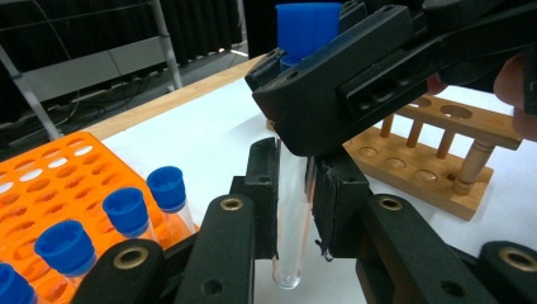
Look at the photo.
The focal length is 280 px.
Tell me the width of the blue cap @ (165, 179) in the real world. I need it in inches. It measures about 0.5 in.
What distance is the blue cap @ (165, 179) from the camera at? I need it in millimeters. It's 131 mm away.
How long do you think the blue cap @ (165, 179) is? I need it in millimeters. Probably 22 mm.
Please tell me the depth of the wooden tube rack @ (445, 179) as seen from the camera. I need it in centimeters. 25.8 cm or so.
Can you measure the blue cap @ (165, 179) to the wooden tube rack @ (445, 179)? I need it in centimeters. I get 25.1 cm.
